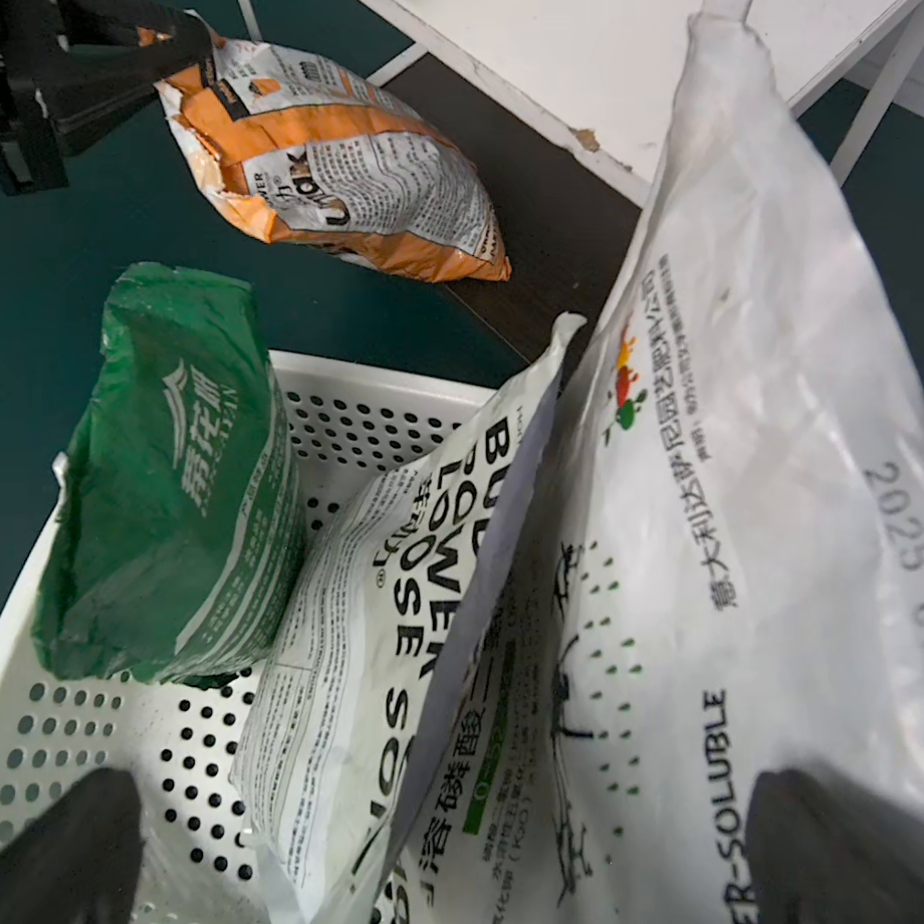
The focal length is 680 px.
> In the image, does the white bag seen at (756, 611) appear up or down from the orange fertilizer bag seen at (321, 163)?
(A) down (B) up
(A)
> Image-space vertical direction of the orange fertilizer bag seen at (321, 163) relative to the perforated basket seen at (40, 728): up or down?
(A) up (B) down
(A)
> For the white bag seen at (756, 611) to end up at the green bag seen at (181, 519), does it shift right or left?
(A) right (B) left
(B)
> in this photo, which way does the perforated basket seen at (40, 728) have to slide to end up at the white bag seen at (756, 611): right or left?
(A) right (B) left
(A)
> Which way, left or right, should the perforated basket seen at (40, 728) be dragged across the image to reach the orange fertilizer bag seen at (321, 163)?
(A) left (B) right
(B)
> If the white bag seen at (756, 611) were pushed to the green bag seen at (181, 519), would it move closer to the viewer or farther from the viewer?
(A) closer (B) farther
(B)
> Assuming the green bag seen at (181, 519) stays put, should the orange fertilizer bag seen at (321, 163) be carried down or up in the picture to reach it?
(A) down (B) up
(A)
